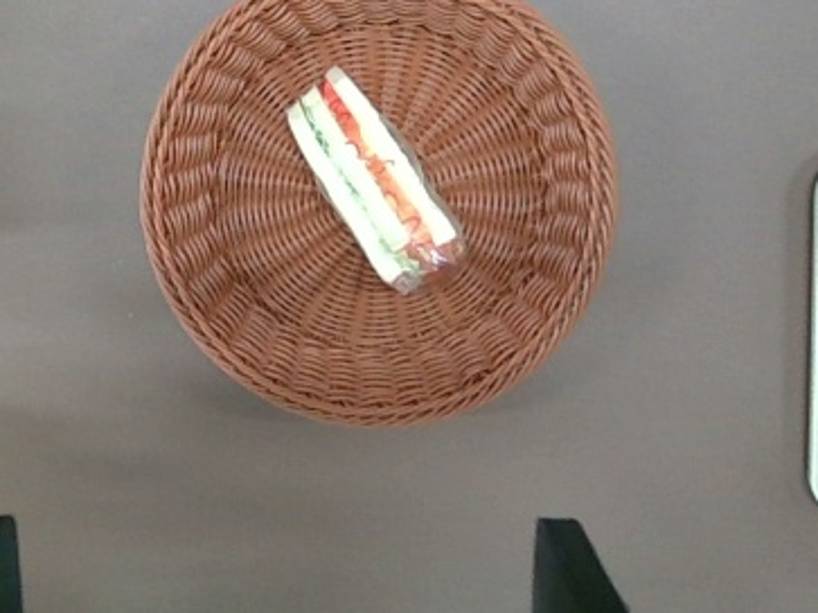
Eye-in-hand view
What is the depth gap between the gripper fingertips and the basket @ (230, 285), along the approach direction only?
42.0 centimetres

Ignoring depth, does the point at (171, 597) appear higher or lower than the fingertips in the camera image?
lower

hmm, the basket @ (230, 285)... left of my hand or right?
left

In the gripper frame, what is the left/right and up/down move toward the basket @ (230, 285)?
left: 6.4 centimetres, then down: 4.1 centimetres

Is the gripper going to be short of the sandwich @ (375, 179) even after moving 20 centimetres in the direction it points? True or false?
true

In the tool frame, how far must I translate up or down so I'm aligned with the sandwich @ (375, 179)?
up: 3.7 centimetres

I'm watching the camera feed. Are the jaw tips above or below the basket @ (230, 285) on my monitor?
below

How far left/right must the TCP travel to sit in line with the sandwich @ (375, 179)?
right: 2.9 centimetres

